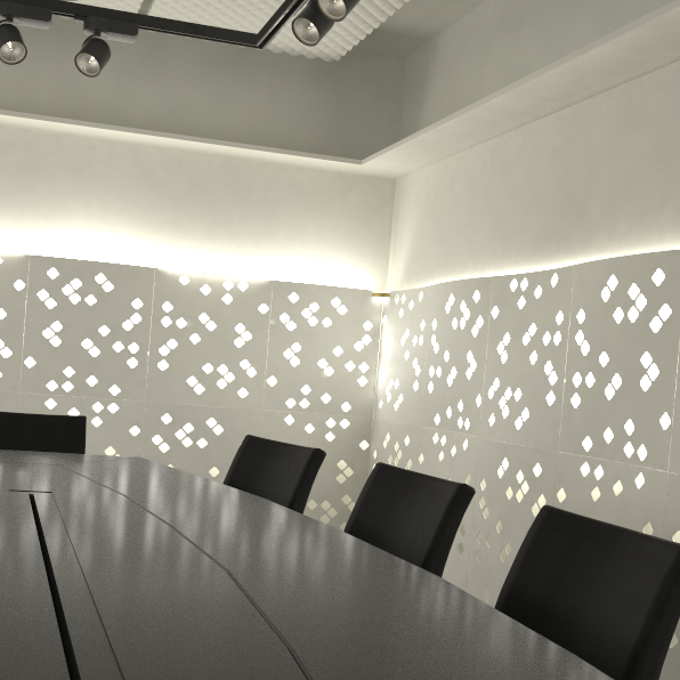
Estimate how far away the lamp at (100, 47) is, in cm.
334.8
